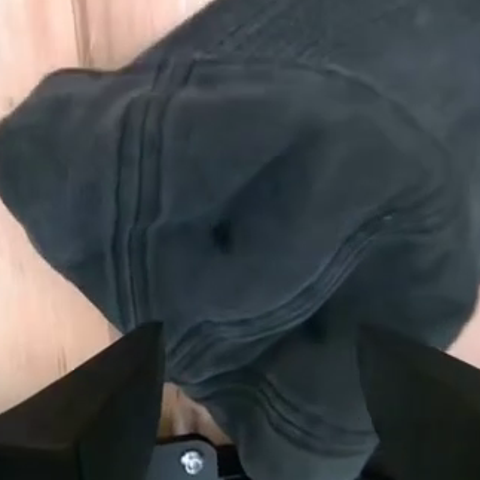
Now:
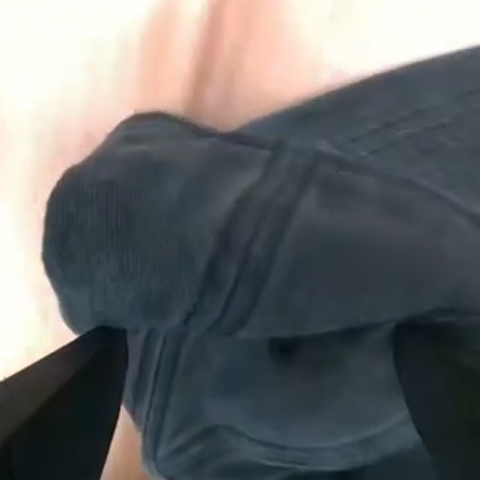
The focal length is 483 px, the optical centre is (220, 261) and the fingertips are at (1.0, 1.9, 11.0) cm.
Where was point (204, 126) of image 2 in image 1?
[99, 69]
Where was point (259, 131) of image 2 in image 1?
[144, 60]
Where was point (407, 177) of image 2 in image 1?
[266, 57]
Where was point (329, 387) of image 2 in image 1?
[262, 255]
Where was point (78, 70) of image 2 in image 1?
out of view
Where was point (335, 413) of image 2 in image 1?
[273, 274]
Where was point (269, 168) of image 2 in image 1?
[156, 81]
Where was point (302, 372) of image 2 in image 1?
[241, 253]
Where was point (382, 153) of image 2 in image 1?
[243, 47]
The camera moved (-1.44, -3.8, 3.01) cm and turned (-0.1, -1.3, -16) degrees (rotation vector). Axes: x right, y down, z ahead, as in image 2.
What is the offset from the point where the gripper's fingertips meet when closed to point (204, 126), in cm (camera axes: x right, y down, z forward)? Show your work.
Same point in image 1: (99, 69)
Lens distortion: small
Without the rotation = (99, 69) rotated by (0.1, 1.3, 16) degrees = (168, 45)
Shift in y = 45 - 126 = -81 px
Pixels from centre = 45 - 261 = -216 px
Depth = (focal length · move down - pixels from centre · move ahead) / shift = (483 · (-3.8) - (-216) · 3.01) / (-81) = (-1835.4 - (-650.16)) / (-81) = -1185.24 / (-81) = 14.6 cm
Right of the camera = (x - centre x) · depth / focal length = (204 - 220) · 14.6 / 483 = -0.5 cm
Down from the camera = (y - centre y) · depth / focal length = (126 - 261) · 14.6 / 483 = -4.1 cm
Offset = (right, down, depth) - fingertips = (-0.5, -4.1, 14.6) - (1.0, 1.9, 11.0) = (-1.5, -6.0, 3.6) cm
Between the fingers? no
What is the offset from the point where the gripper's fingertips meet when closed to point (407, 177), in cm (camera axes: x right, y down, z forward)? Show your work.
Same point in image 1: (266, 57)
Lens distortion: small
Without the rotation = (266, 57) rotated by (0.1, 1.3, 16) degrees = (332, 77)
Shift in y = 77 - 177 = -100 px
Pixels from centre = 77 - 261 = -184 px
Depth = (focal length · move down - pixels from centre · move ahead) / shift = (483 · (-3.8) - (-184) · 3.01) / (-100) = (-1835.4 - (-553.84)) / (-100) = -1281.56 / (-100) = 12.8 cm
Right of the camera = (x - centre x) · depth / focal length = (407 - 220) · 12.8 / 483 = 5.0 cm
Down from the camera = (y - centre y) · depth / focal length = (177 - 261) · 12.8 / 483 = -2.2 cm
Offset = (right, down, depth) - fingertips = (5.0, -2.2, 12.8) - (1.0, 1.9, 11.0) = (4.0, -4.1, 1.8) cm
Between the fingers? no
